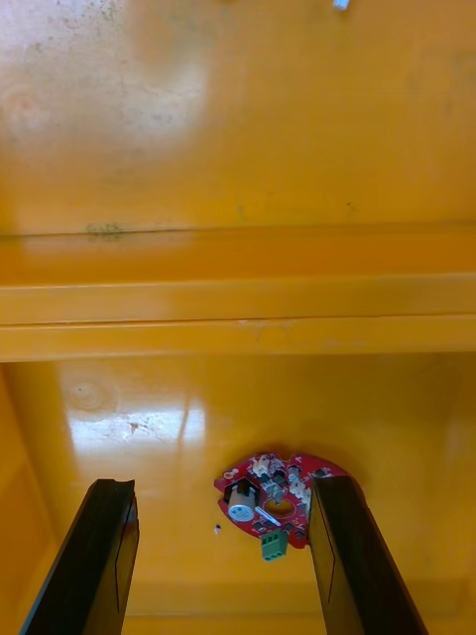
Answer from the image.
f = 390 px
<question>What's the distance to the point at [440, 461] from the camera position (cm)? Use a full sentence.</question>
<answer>The point at [440, 461] has a depth from the camera of 24.3 cm.</answer>
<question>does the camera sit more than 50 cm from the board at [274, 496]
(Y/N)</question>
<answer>N.</answer>
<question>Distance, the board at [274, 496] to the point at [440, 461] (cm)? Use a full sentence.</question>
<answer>Measured in 3D, the distance from the board at [274, 496] to the point at [440, 461] is 10.7 cm.</answer>
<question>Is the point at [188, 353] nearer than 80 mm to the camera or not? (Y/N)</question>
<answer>N.</answer>
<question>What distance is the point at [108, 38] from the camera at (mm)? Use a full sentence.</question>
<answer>The camera sees the point at [108, 38] at a depth of 161 mm.</answer>
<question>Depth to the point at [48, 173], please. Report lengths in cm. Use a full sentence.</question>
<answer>The camera is separated from the point at [48, 173] by 18.2 cm.</answer>
